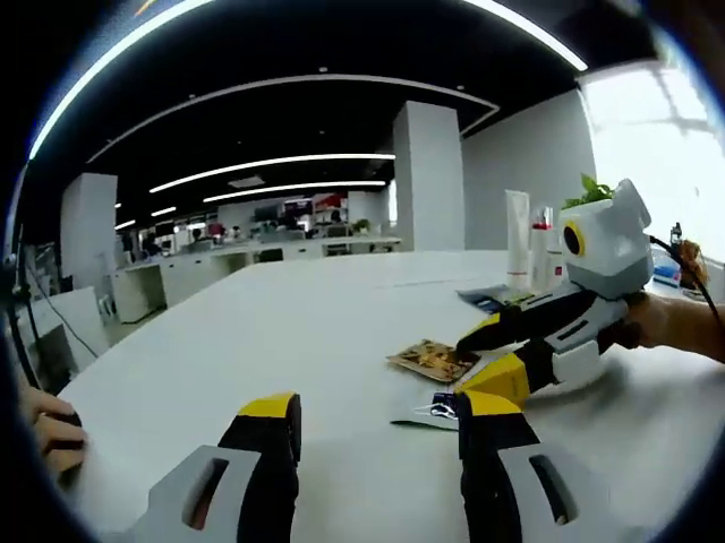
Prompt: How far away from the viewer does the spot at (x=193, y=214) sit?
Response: Around 416.9 cm

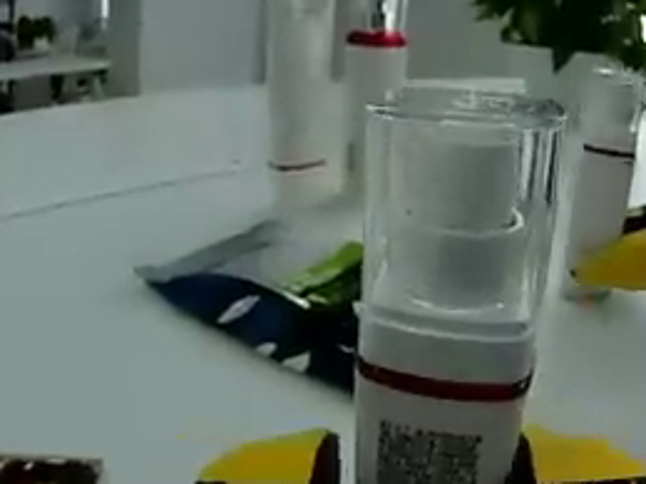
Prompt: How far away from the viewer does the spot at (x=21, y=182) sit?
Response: Around 42.2 cm

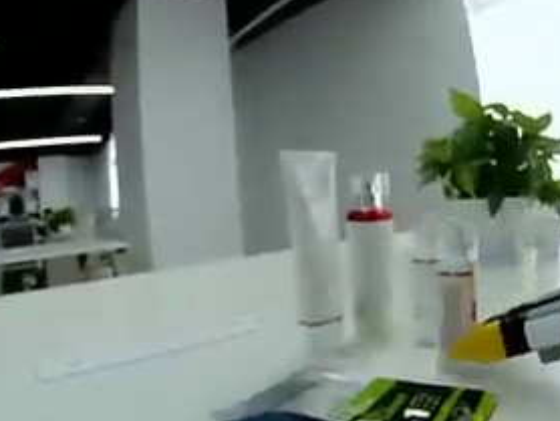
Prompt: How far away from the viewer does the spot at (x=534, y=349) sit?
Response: Around 24.0 cm

